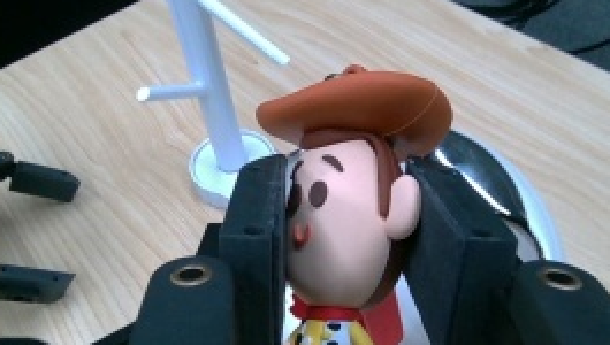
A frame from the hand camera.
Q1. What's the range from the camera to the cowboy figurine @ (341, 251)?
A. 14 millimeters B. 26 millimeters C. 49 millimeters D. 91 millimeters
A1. D. 91 millimeters

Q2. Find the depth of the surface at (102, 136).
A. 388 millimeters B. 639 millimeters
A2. A. 388 millimeters

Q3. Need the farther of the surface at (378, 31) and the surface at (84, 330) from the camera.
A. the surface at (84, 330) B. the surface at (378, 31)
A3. B. the surface at (378, 31)

